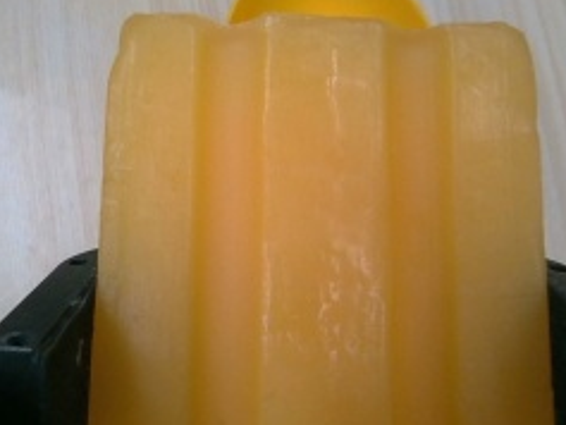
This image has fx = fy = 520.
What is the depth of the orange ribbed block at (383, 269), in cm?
7.7
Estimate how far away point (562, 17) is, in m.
0.231
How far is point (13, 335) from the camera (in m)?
0.066
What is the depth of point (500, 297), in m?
0.075
